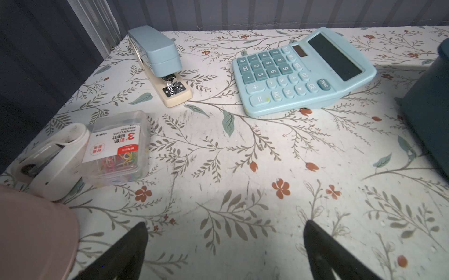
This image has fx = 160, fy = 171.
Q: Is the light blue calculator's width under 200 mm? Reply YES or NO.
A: YES
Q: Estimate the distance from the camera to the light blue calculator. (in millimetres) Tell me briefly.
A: Somewhere near 199 mm.
